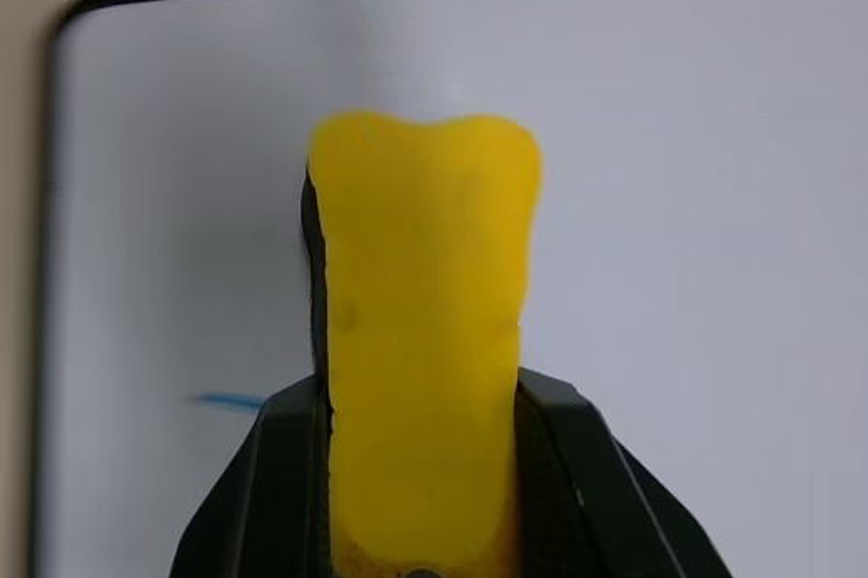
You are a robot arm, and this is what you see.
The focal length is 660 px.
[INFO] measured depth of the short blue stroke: 0.108 m
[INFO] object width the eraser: 0.028 m
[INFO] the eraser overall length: 0.061 m
